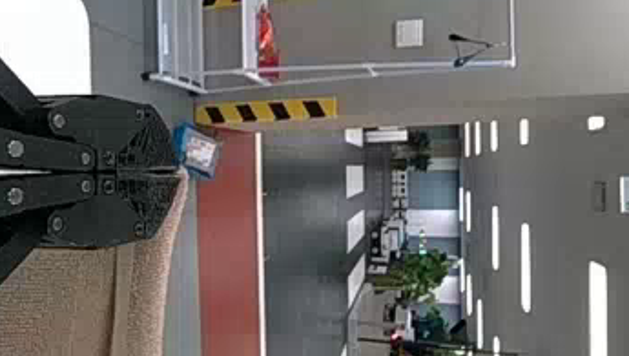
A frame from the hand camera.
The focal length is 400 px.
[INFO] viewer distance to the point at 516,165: 626.9 centimetres
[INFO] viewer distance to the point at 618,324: 309.2 centimetres
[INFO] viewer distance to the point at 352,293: 712.8 centimetres
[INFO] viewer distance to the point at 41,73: 42.9 centimetres
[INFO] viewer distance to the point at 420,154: 1383.3 centimetres
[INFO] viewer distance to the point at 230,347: 258.0 centimetres
